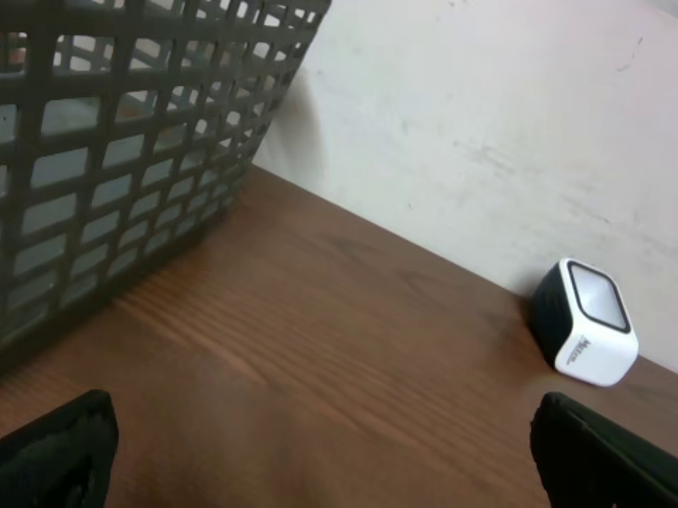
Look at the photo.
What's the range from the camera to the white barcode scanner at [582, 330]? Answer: Approximately 48.1 cm.
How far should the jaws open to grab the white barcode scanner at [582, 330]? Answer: Approximately 10.3 cm.
